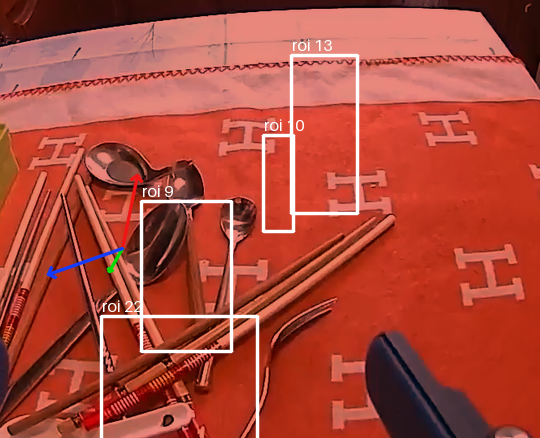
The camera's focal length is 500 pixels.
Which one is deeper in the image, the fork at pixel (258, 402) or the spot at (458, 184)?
the spot at (458, 184)
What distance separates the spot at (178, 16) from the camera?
1.045 meters
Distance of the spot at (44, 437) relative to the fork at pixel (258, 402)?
0.125 meters
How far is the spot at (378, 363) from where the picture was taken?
0.115 meters
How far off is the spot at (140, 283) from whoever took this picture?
0.315 meters
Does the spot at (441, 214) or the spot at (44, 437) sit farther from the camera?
the spot at (441, 214)
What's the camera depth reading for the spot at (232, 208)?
0.348 meters
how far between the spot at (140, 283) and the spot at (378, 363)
0.229 meters
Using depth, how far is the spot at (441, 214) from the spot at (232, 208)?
0.151 meters
